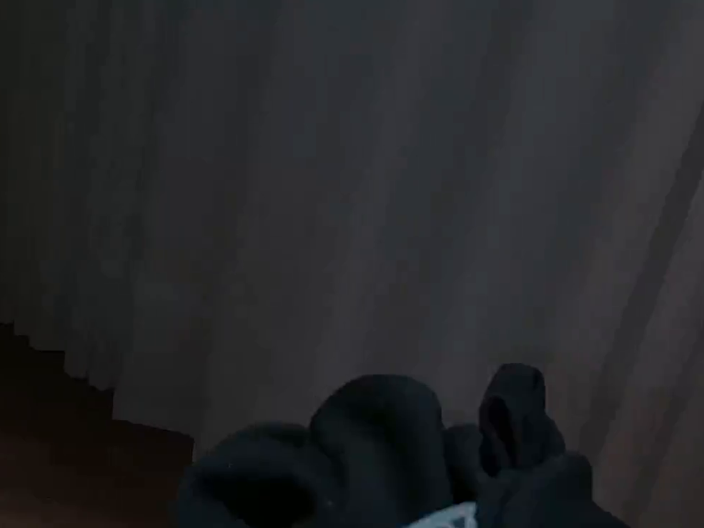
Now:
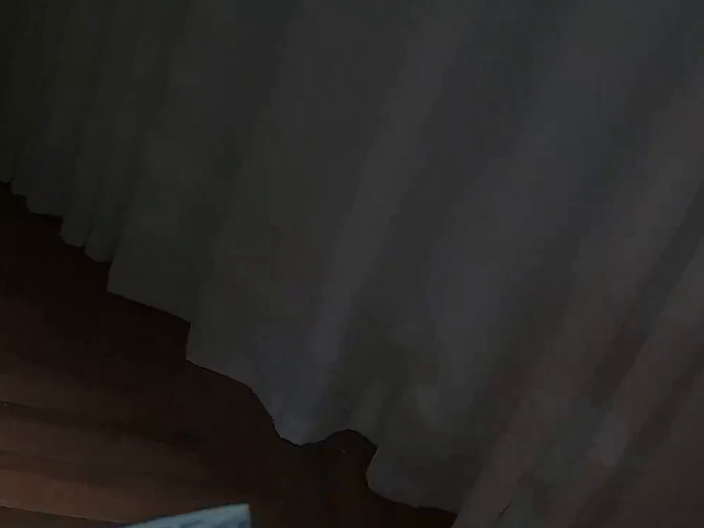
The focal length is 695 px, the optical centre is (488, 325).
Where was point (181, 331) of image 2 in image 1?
[186, 448]
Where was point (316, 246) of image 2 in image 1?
[301, 354]
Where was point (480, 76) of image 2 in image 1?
[431, 178]
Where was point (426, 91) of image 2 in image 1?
[382, 200]
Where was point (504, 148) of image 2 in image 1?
[463, 242]
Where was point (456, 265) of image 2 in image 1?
[433, 356]
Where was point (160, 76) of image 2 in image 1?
[139, 212]
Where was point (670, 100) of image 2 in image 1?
[606, 179]
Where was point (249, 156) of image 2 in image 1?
[230, 278]
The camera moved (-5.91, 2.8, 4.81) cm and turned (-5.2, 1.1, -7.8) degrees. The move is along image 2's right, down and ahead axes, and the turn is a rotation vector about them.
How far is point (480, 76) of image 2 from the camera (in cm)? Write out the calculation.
Match in image 1: (431, 178)
Lens distortion: small
Without the rotation = (431, 178) rotated by (5.2, -1.1, 7.8) degrees = (441, 103)
Disparity in x = 441 - 480 = -39 px
Pixels from centre = 441 - 488 = -47 px
Depth = (focal length * move right - pixels from centre * move ahead) / disparity = (695 * (-5.91) - (-47) * 4.81) / (-39) = (-4107.45 - (-226.07)) / (-39) = -3881.38 / (-39) = 99.5 cm
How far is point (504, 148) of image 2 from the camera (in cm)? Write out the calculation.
Match in image 1: (463, 242)
Lens distortion: small
Without the rotation = (463, 242) rotated by (5.2, -1.1, 7.8) degrees = (465, 174)
Disparity in x = 465 - 504 = -39 px
Pixels from centre = 465 - 488 = -23 px
Depth = (focal length * move right - pixels from centre * move ahead) / disparity = (695 * (-5.91) - (-23) * 4.81) / (-39) = (-4107.45 - (-110.63)) / (-39) = -3996.82 / (-39) = 102.5 cm
